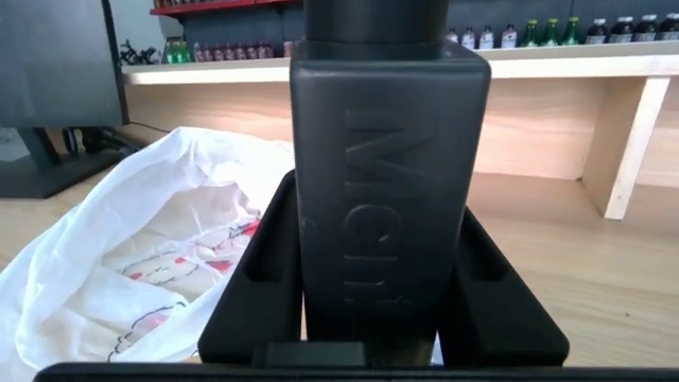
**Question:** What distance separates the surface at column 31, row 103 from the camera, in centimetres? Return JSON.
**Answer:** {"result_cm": 61.7}

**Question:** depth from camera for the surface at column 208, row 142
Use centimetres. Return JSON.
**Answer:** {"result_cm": 46.8}

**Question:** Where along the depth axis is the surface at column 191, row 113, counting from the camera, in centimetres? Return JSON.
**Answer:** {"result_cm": 72.2}

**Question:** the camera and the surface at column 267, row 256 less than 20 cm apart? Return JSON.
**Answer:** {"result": true}

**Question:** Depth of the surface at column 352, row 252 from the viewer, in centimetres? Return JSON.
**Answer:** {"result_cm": 7.4}

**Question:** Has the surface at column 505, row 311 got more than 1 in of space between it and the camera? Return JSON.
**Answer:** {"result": true}

